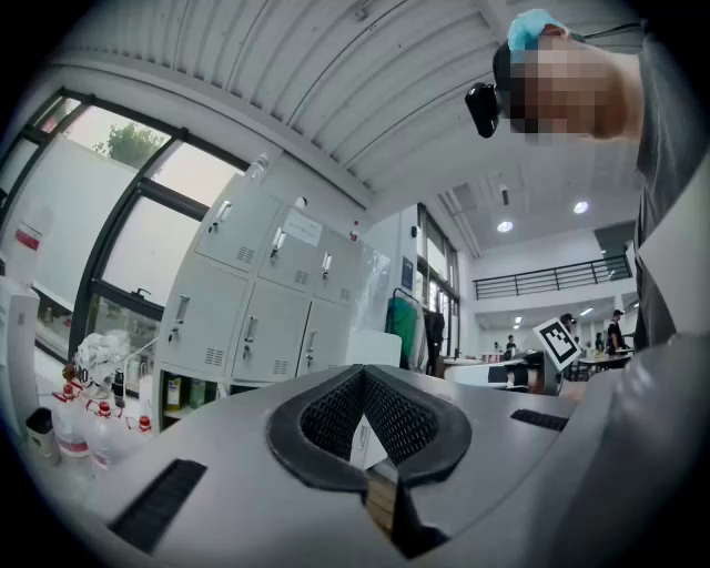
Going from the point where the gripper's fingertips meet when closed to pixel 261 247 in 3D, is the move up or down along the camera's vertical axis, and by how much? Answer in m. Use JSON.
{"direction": "up", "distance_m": 0.221}

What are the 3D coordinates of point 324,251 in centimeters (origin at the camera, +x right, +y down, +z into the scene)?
(-21.7, -18.9, 95.6)

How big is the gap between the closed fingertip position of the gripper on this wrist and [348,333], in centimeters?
91.4

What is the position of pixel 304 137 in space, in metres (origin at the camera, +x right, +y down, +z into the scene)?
(-0.572, -1.469, 1.315)

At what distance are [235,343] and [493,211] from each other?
19.561 ft

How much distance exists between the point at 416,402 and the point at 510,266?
6.757 metres

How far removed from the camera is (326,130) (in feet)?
4.160

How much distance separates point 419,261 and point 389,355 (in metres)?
2.580

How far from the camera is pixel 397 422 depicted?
0.071m

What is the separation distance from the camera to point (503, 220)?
4025mm

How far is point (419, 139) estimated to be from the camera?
47.97 inches

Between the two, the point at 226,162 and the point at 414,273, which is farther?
the point at 414,273

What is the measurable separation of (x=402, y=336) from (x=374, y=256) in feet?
2.810

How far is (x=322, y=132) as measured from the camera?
1.292 m

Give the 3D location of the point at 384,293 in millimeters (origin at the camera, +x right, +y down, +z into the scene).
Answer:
(192, 84, 1410)

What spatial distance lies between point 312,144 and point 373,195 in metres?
0.910

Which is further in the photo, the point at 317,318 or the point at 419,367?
the point at 419,367

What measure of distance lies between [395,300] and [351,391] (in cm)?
175.6

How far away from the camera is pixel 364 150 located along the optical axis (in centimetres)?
143.5

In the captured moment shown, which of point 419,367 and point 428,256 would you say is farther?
point 428,256

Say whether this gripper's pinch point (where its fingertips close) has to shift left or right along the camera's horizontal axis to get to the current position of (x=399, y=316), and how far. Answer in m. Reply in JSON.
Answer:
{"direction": "right", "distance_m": 0.392}

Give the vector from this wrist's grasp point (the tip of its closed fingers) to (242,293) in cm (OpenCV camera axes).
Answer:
(-51.9, -1.1, 52.0)

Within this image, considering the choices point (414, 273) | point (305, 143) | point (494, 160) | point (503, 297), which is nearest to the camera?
point (494, 160)

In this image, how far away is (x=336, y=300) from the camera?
0.969 metres

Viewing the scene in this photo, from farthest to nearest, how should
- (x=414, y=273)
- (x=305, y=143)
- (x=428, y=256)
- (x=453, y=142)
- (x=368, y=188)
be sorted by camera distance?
1. (x=428, y=256)
2. (x=414, y=273)
3. (x=368, y=188)
4. (x=305, y=143)
5. (x=453, y=142)

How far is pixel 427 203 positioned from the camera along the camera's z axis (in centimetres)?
410.3

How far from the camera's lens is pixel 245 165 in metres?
1.297
